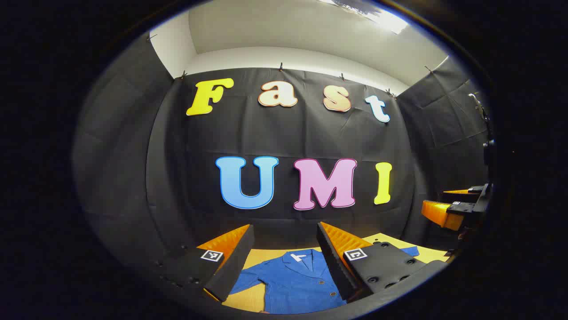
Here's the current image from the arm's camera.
Of the spot at column 226, row 257 and the spot at column 320, row 62, the one in front from the camera's view is the spot at column 226, row 257.
The depth of the black cloth wall at column 284, row 133 is 0.68 m.
From where the picture was taken, the spot at column 175, row 126 is about 0.65 m away.
The depth at the spot at column 390, row 223 is 0.67 m.
